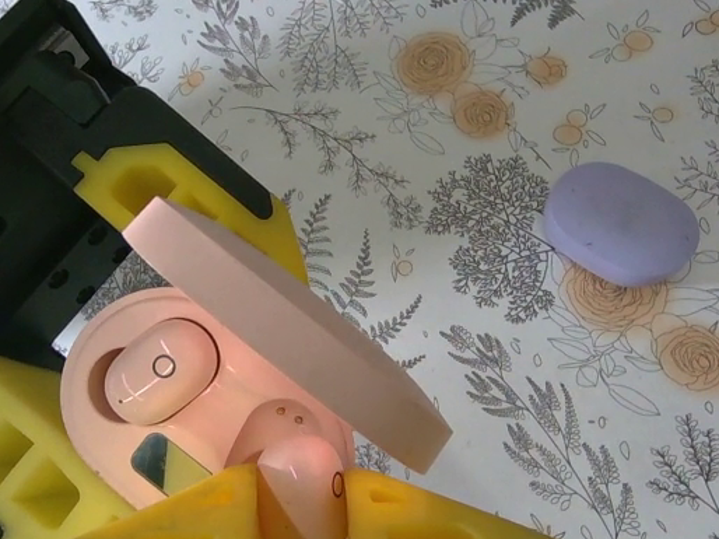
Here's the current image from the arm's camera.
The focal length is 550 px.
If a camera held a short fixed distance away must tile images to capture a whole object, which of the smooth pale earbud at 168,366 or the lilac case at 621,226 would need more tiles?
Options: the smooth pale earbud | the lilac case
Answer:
the lilac case
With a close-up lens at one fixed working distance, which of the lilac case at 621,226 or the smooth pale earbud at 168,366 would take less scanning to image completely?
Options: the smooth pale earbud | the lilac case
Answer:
the smooth pale earbud
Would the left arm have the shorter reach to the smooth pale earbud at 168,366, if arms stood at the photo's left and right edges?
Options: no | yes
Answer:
yes
